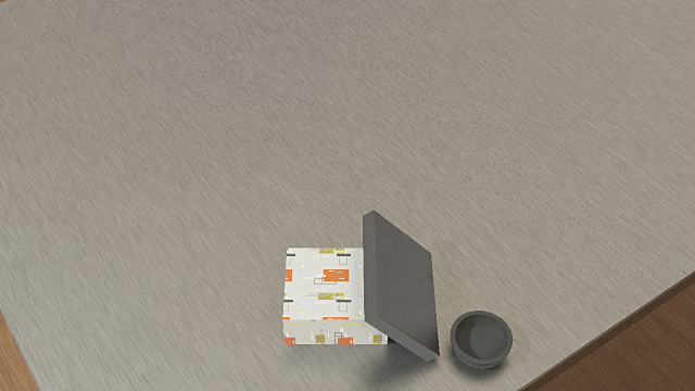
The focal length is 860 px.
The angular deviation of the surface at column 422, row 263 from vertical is 42 deg.
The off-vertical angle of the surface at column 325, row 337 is 0 deg.
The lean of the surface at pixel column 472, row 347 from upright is 90 deg.
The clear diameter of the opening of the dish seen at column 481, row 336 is 5.4 cm.
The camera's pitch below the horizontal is 48 deg.
